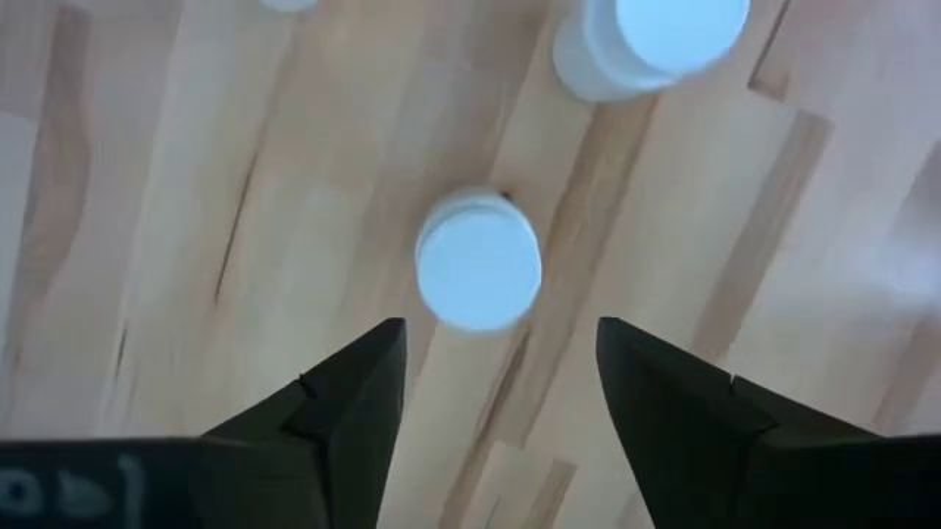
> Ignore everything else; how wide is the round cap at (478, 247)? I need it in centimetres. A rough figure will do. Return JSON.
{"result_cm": 3}
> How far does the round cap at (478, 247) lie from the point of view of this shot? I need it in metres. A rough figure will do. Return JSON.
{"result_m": 0.13}
